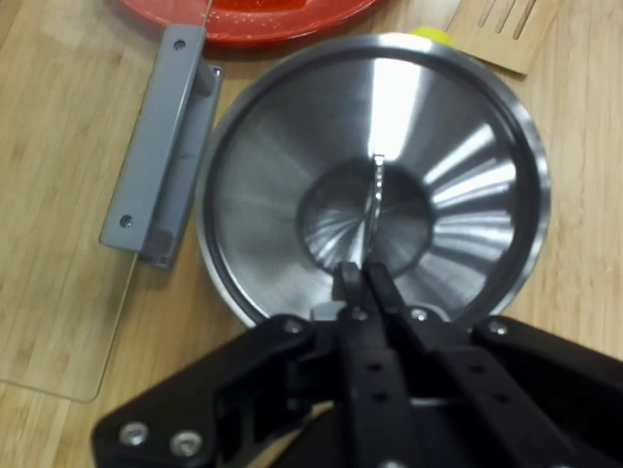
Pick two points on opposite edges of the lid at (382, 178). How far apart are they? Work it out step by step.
Actual span: about 13.1 cm
Edge pixels: (200, 179), (547, 178)
Span in pixels = sqrt((547 - 200)^2 + (179 - 178)^2) = 347 px
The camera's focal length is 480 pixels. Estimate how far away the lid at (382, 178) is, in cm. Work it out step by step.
Distance from the camera = focal length * actual span / span in pixels = 480 * 13.1 / 347 = 18.1 cm
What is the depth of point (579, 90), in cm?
30.4
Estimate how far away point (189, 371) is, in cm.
10.2
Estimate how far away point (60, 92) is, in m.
0.334
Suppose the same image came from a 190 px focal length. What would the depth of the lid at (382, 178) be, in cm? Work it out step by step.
Distance from the camera = focal length * actual span / span in pixels = 190 * 13.1 / 347 = 7.2 cm
